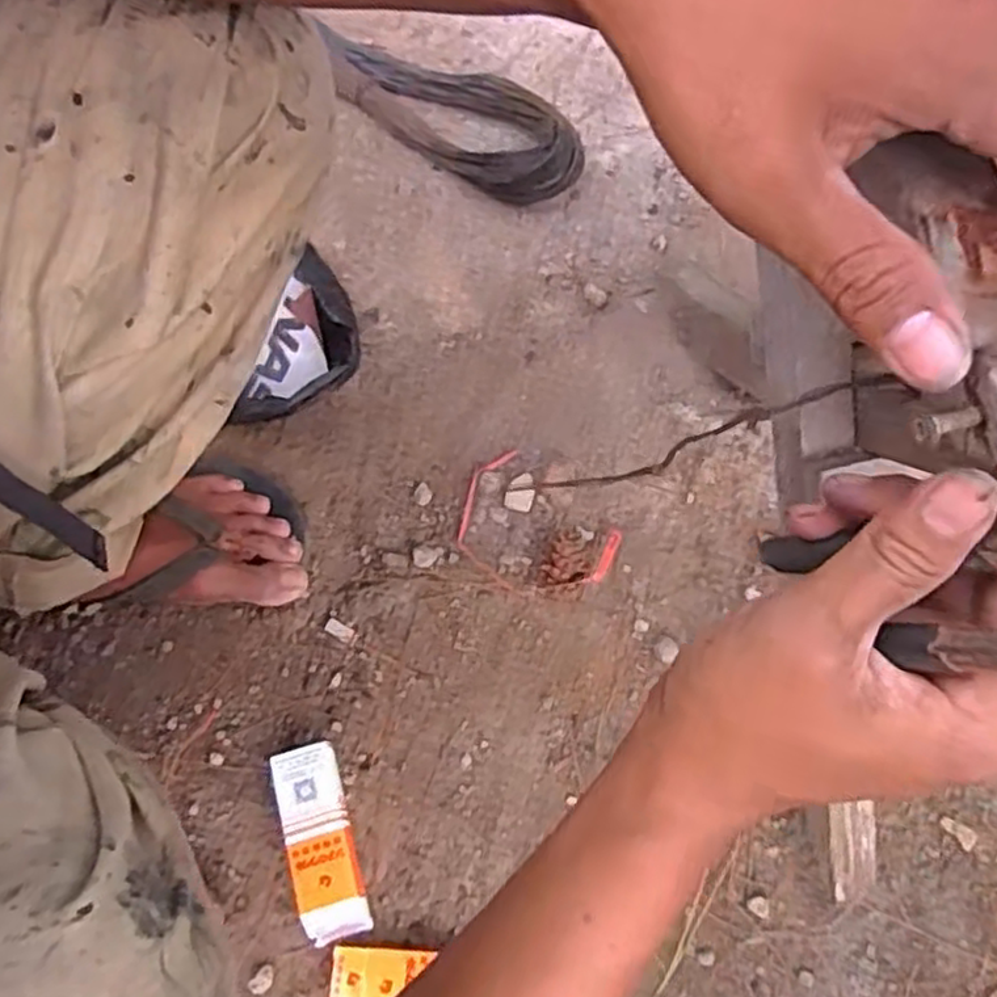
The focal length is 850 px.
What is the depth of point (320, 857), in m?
0.553
